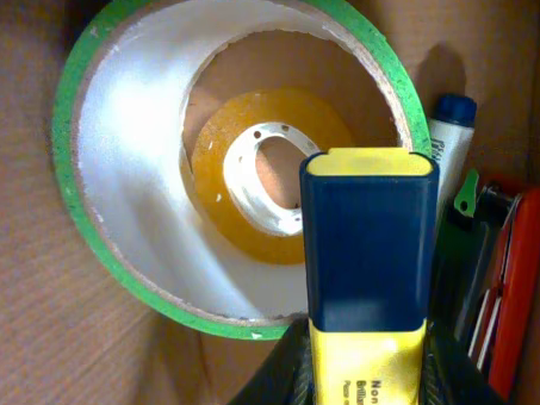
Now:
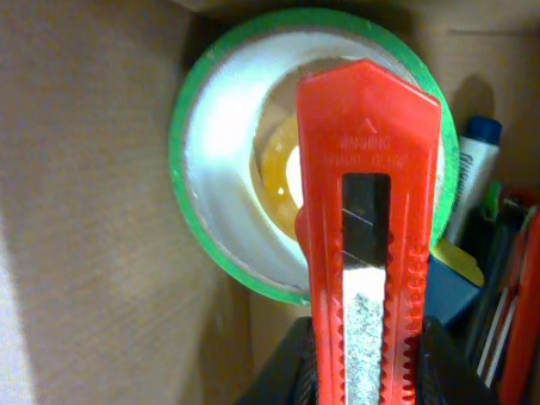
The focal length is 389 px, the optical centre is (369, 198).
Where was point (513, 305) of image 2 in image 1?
[496, 306]
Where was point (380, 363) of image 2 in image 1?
moved
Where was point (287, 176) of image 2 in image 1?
[226, 180]
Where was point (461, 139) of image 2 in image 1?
[431, 123]
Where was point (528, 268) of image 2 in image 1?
[513, 266]
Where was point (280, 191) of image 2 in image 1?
[218, 197]
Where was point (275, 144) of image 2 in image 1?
[207, 142]
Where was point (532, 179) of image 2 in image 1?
[509, 162]
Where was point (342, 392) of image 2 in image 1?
moved
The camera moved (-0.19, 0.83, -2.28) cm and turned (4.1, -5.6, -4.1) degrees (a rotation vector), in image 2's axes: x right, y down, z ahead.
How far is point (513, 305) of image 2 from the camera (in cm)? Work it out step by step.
Same point in image 1: (496, 306)
Lens distortion: small
Without the rotation = (496, 306) rotated by (-4.1, 5.6, 4.1) degrees = (534, 352)
Shift in y = 352 - 305 = 47 px
Pixels from centre = 352 - 198 = 154 px
Depth = (focal length * move down - pixels from centre * move ahead) / shift = (389 * 0.83 - 154 * (-2.28)) / 47 = (322.87 - (-351.12)) / 47 = 673.99 / 47 = 14.3 cm
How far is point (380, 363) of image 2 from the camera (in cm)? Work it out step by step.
Same point in image 1: it moved, so can't triangulate
Depth by eye: about 7.9 cm
